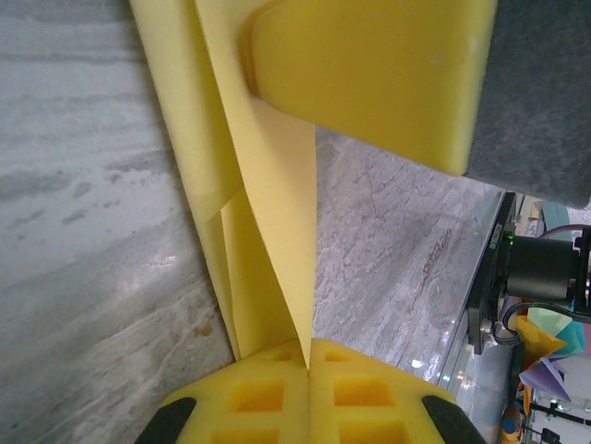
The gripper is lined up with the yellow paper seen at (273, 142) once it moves 7 millimeters left and 54 millimeters up.
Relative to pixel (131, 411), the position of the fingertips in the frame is higher.
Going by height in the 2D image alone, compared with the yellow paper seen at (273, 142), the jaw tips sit lower.
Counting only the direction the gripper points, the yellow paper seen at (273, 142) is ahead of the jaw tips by 7 millimeters.
